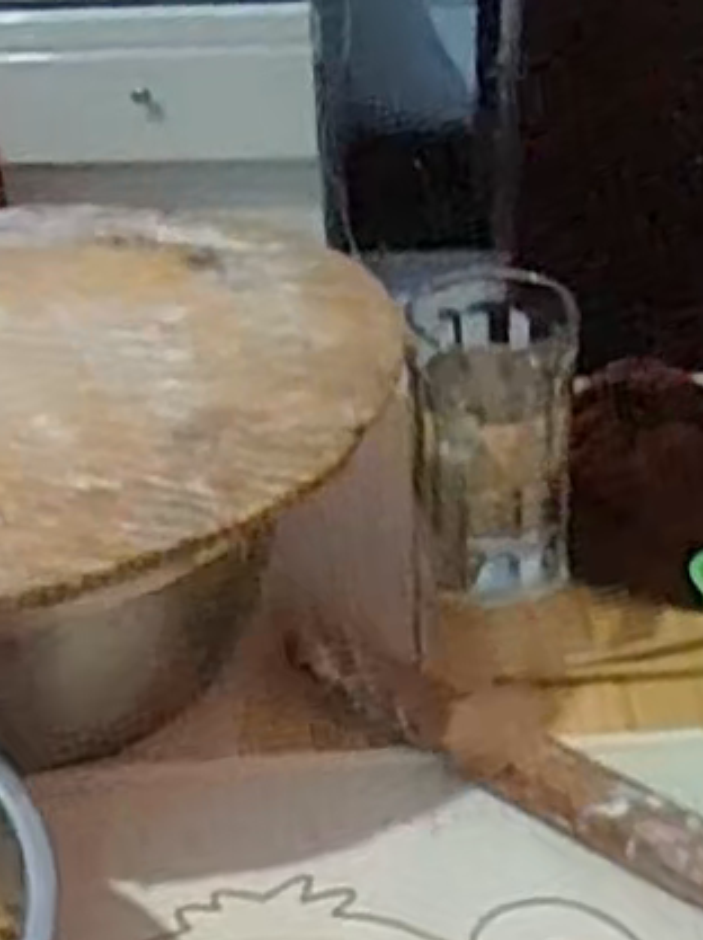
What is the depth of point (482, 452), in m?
0.63
